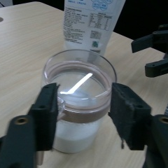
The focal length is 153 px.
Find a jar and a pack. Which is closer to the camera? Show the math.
Jar: pixel (78, 74), depth ≈ 18.7 cm
Pack: pixel (92, 24), depth ≈ 28.4 cm
Comparison: 18.7 < 28.4
Closer to the camera: jar
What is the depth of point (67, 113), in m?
0.139
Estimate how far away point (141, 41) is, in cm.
27.6
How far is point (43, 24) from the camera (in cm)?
48.8
